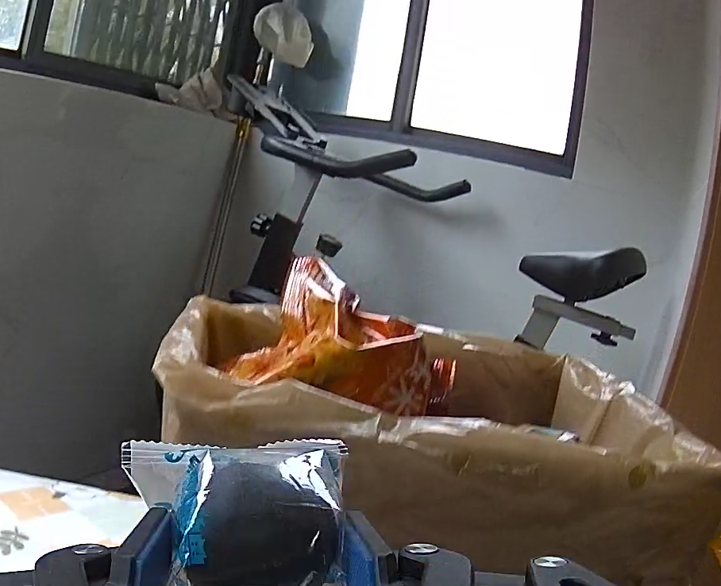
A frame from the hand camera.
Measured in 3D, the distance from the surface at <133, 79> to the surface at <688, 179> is one hundred thirty-five centimetres.
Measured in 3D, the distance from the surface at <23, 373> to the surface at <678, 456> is one hundred twenty-four centimetres.
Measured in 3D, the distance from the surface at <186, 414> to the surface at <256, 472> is ten centimetres.
